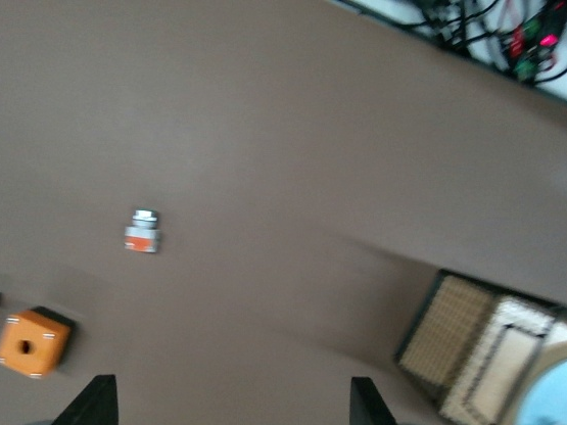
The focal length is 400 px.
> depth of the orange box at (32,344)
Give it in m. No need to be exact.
0.57
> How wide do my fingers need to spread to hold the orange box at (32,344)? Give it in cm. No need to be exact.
9
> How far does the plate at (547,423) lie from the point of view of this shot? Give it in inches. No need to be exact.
17
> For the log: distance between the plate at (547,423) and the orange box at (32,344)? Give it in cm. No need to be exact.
66
